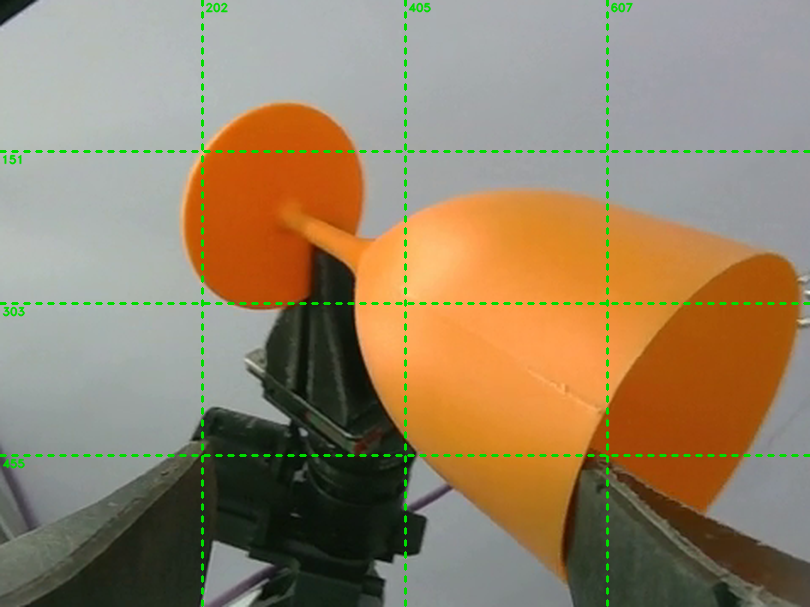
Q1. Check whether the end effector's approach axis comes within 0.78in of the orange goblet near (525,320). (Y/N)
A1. N

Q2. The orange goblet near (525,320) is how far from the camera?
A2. The orange goblet near (525,320) sits about 5.5in away.

